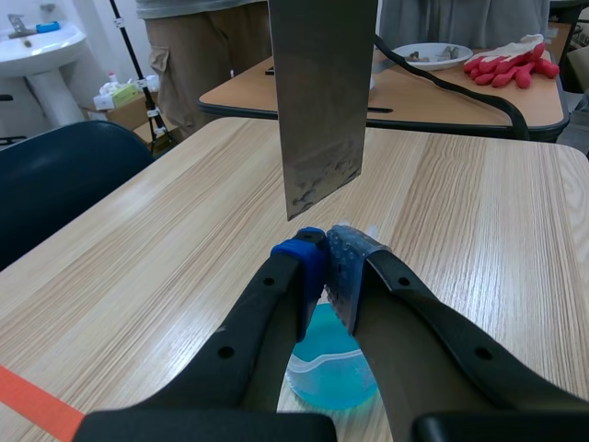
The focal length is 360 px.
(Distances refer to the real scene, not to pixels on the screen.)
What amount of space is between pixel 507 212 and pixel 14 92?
2442 mm

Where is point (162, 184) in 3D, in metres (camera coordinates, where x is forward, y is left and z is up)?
(0.522, 0.194, 0.063)

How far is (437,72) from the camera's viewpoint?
0.76 meters

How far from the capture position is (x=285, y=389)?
0.27 meters

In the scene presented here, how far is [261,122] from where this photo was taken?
25.87 inches

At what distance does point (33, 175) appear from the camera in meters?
0.50

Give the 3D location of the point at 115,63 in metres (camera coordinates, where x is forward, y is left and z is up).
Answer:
(1.982, 1.002, 0.909)

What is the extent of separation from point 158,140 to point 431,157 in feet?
5.43

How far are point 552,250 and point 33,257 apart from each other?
0.56 metres

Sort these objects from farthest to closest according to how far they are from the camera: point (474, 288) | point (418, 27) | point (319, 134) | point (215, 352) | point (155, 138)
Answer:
point (155, 138), point (418, 27), point (474, 288), point (319, 134), point (215, 352)

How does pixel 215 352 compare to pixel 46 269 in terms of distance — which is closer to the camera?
pixel 215 352

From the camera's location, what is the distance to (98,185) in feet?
1.80

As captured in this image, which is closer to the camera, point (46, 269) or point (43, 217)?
point (46, 269)

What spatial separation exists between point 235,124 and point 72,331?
1.464ft

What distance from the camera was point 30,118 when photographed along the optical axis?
202.3cm

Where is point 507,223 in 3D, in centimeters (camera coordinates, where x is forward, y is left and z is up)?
(38.0, -22.3, 0.5)

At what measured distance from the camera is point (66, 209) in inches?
20.77

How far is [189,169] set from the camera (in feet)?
1.80

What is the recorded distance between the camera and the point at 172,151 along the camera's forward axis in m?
0.60

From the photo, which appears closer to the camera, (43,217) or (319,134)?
(319,134)

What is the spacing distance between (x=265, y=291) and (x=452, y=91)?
2.300 feet

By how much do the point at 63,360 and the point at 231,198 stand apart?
25.4cm

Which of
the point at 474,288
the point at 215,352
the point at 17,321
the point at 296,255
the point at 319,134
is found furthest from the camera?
the point at 17,321
